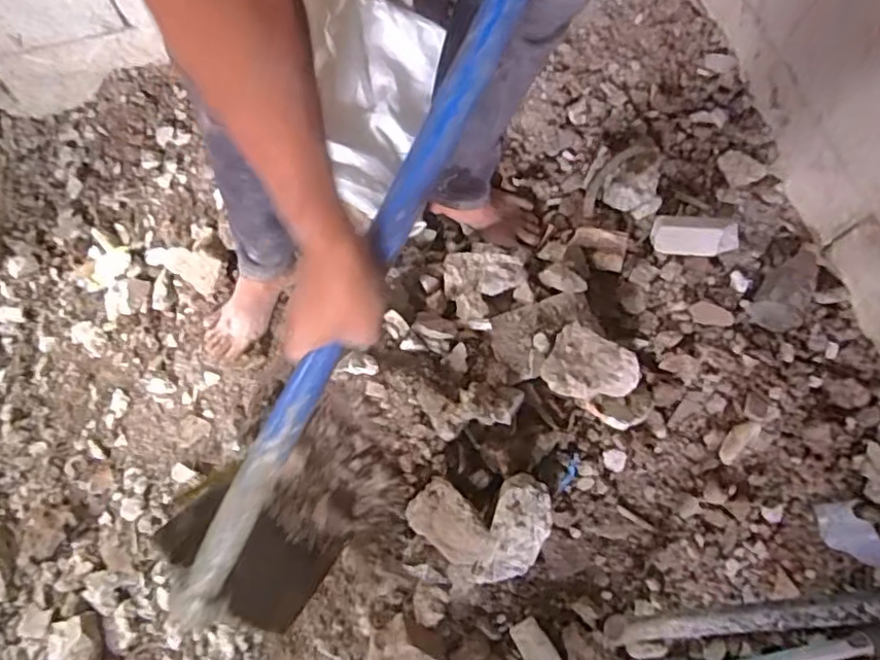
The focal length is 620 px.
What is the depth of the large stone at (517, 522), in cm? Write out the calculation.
Endpoints: (530, 476), (495, 584)
True span ≈ 14.7 cm
Span in the image = sqrt((530 - 495)^2 + (584 - 476)^2) = 114 px
Depth = focal length * true span / span in the image = 620 * 14.7 / 114 = 79.9 cm
